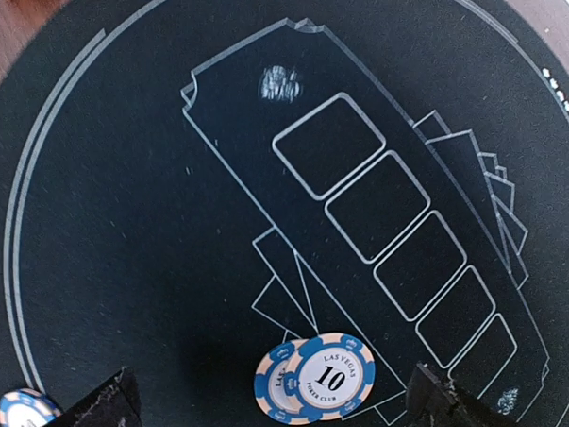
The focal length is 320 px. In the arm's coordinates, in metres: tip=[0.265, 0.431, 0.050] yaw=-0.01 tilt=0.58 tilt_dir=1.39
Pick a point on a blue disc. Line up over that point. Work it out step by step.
Blue disc: at (330, 371)
Going straight down, the gripper lands at: (268, 365)
Gap right in the image: about 0.026 m
Gap up in the image: about -0.004 m
Image right, in the arm's axes = (cos(yaw), sin(yaw)) = (cos(-0.01), sin(-0.01)) = (1.000, -0.010)
Image up, in the arm's axes = (-sin(yaw), cos(yaw)) = (0.010, 1.000)
Move = gap right * image right + gap up * image up = 0.026 * (1.000, -0.010) + (-0.004) * (0.010, 1.000) = (0.026, -0.004) m
Target = tip + move = (0.265, 0.431) + (0.026, -0.004) = (0.291, 0.427) m
Distance to move = sqrt(0.026^2 + (-0.004)^2) = 0.026 m
Lined up to begin with (within 0.02 m)? 0.026 >= 0.02, so no
